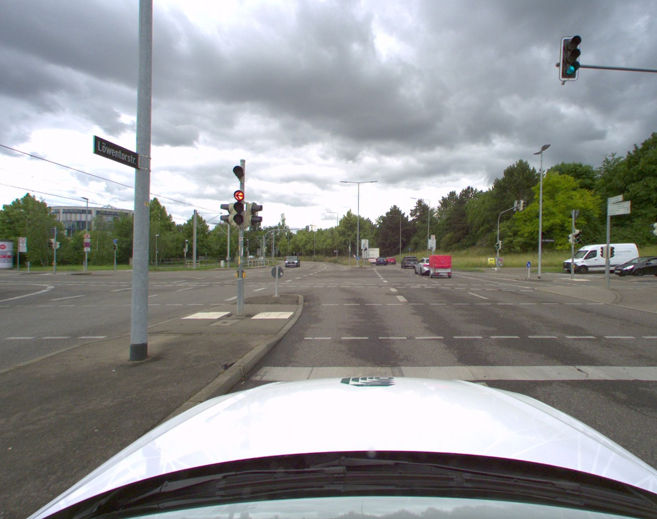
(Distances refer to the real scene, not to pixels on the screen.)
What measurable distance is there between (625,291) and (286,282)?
53.0 ft

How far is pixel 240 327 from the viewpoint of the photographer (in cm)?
716

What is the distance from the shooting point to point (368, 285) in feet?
55.2

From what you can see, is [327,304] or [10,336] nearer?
[10,336]

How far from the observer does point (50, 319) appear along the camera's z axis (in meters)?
8.95

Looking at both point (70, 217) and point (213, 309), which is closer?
point (213, 309)

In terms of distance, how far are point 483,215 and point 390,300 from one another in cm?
5232

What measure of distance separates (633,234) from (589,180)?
55.9 ft

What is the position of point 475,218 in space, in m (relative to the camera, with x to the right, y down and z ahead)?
(27.88, -7.65, 58.39)

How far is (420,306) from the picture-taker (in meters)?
9.39

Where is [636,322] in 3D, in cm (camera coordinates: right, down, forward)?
(684, 139, 649)

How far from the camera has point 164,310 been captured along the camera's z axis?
9855mm

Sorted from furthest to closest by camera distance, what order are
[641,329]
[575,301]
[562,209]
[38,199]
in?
[38,199]
[562,209]
[575,301]
[641,329]

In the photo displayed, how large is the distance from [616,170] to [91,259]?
3200 inches

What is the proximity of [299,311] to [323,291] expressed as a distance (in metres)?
4.74

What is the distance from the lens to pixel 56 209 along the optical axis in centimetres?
7605

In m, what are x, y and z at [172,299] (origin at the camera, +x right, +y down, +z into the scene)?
(-5.47, 1.42, 12.29)

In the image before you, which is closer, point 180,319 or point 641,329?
point 641,329

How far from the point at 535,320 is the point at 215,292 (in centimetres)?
1219

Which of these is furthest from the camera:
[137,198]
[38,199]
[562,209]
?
[38,199]

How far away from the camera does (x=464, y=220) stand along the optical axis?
6158cm

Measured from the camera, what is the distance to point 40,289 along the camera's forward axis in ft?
59.6

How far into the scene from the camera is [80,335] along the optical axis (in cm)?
701
